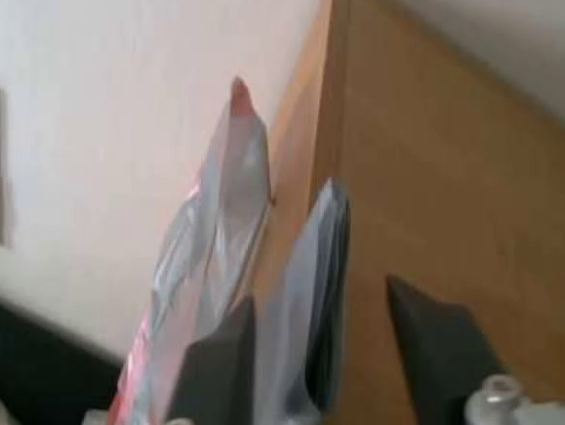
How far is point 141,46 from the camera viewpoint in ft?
1.324

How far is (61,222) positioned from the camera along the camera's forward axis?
522mm

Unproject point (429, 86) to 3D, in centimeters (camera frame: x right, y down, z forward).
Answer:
(9.5, -6.0, 30.4)

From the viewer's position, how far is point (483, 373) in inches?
3.69

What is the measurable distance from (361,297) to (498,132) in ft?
0.605

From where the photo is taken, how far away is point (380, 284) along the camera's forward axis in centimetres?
18.8

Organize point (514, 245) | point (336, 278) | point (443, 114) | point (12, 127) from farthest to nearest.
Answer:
point (12, 127)
point (443, 114)
point (514, 245)
point (336, 278)

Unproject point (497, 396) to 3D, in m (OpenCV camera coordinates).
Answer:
(0.040, 0.026, 0.085)

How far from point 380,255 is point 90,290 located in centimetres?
46.4

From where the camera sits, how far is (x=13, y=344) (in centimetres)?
59.3

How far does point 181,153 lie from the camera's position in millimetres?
451

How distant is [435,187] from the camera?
24.5cm

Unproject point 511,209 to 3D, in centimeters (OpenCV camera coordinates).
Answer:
(13.2, -0.1, 26.8)

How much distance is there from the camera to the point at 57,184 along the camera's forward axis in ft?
1.626

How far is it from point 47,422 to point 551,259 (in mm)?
599

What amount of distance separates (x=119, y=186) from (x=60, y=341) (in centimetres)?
23.3

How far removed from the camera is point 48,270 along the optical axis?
0.563 m

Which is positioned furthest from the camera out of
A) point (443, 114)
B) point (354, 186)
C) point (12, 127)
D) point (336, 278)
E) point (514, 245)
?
point (12, 127)

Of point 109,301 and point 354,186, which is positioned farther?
point 109,301

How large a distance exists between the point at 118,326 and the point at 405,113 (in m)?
0.452

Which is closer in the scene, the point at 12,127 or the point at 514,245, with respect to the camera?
the point at 514,245

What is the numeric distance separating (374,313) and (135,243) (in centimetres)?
39.2

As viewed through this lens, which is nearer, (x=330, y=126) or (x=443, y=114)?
(x=330, y=126)
